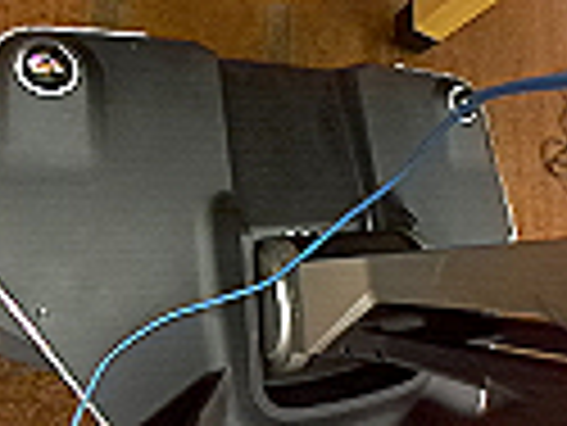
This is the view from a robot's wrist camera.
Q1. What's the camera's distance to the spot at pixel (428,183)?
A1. 0.556 m

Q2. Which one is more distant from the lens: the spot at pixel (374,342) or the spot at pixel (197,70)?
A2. the spot at pixel (197,70)

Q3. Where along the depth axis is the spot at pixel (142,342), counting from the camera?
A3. 0.395 m

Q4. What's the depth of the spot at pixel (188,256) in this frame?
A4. 0.420 m

